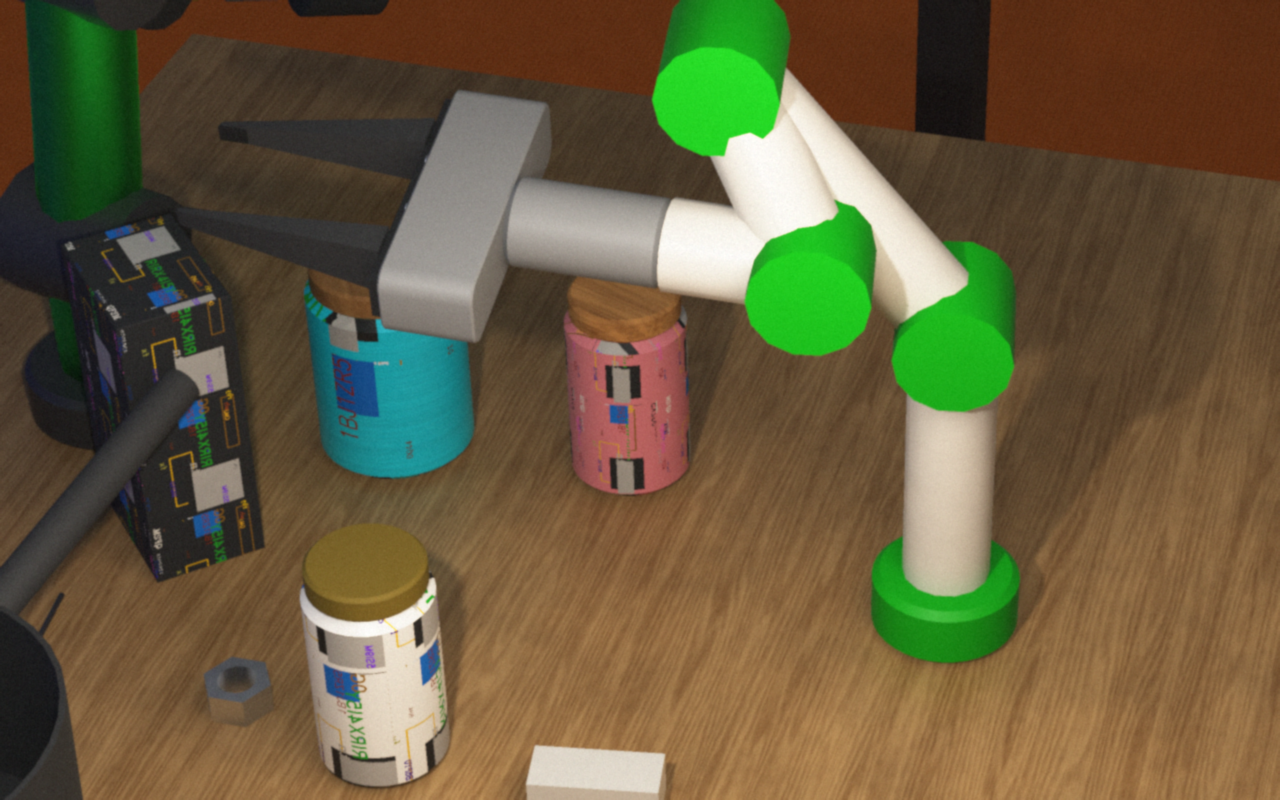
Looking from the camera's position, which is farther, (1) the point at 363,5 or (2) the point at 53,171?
(1) the point at 363,5

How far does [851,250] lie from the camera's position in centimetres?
139.1

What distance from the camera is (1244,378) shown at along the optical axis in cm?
175.3

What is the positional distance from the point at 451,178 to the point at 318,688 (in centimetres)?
25.8

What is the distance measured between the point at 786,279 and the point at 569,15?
8.094 ft

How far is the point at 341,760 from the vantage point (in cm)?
148.8

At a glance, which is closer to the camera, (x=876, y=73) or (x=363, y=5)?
(x=363, y=5)

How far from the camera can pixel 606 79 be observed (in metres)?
3.680

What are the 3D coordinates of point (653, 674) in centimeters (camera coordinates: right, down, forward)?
(0.7, 14.2, 156.0)

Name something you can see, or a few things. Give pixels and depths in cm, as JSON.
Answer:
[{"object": "nut", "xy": [236, 681], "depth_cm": 155.6}]

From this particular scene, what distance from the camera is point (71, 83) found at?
1622mm

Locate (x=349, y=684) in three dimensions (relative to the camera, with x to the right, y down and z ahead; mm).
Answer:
(-140, 137, 1453)

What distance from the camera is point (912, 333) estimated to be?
4.736ft

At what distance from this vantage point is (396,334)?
163.6 centimetres

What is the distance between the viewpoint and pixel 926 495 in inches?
59.69

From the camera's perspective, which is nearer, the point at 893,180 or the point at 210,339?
the point at 210,339

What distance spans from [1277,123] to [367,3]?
6.037ft

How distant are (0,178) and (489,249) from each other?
2.244 m
